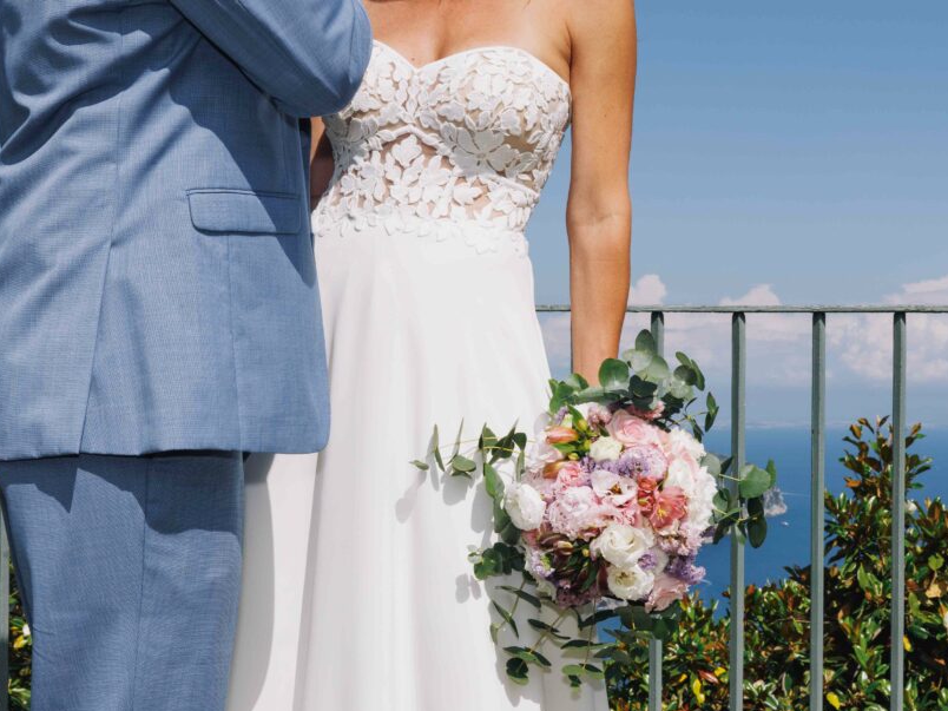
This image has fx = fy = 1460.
Question: Please, the length of the suit pocket flap?
A. 14 centimetres B. 24 centimetres
Answer: A

Question: In the actual world, the suit pocket flap at column 244, row 211 is how far from the bridal bouquet at column 605, row 505?
A. 60 centimetres B. 90 centimetres C. 137 centimetres
Answer: A

Question: Test: the bridal bouquet width greater than 50 centimetres?
A. Yes B. No
Answer: B

Question: What distance is the bridal bouquet from the camera at?
A. 349 centimetres B. 190 centimetres
Answer: B

